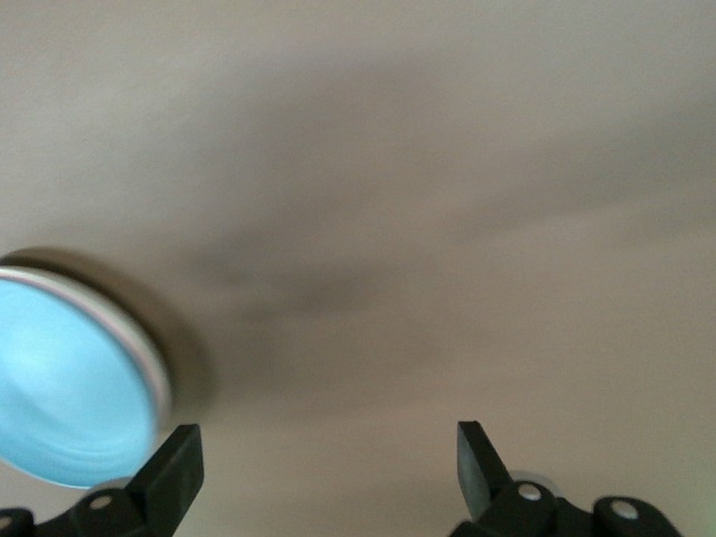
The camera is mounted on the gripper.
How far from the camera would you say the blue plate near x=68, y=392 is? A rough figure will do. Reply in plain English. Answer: Maybe 14 in.
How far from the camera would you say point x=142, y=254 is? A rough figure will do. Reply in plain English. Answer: Maybe 12 in.
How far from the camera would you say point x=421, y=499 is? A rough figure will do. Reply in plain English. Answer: Maybe 16 in.
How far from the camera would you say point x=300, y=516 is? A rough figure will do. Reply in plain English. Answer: Maybe 17 in.
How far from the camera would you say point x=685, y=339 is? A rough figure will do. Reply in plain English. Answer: Maybe 11 in.
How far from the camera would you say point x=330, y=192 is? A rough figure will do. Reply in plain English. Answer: Maybe 10 in.
